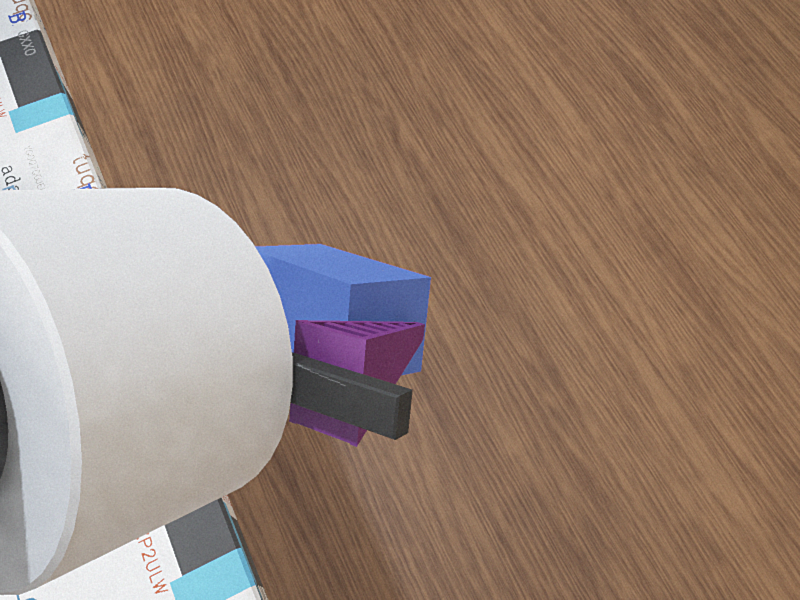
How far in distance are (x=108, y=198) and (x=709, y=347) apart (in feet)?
3.603

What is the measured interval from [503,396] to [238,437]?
0.943m

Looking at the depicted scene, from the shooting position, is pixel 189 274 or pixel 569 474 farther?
pixel 569 474

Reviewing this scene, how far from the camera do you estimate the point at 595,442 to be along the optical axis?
1.041 m

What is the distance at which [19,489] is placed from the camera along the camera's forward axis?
0.418 feet

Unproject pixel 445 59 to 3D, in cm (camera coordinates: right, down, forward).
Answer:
(8.4, -44.2, 133.5)

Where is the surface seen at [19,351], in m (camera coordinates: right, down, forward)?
(-0.063, 0.009, 0.121)

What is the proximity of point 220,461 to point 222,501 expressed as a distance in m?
0.233

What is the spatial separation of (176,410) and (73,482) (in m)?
0.021

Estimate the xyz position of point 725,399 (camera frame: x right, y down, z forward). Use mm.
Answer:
(480, 147, 1071)

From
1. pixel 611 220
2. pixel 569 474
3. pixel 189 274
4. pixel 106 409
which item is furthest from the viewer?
pixel 611 220

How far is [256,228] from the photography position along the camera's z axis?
1.180 metres

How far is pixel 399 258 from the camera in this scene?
1.161 meters

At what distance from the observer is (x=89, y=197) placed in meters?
0.145

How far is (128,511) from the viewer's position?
132 mm

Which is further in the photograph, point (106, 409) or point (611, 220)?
point (611, 220)

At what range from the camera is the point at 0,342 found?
12.4 cm

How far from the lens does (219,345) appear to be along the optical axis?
0.466ft

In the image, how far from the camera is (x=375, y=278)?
20.9cm

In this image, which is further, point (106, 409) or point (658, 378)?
point (658, 378)

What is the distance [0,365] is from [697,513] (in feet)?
3.409

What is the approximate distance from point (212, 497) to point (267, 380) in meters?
0.030

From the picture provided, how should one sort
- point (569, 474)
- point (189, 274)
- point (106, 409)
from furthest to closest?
1. point (569, 474)
2. point (189, 274)
3. point (106, 409)
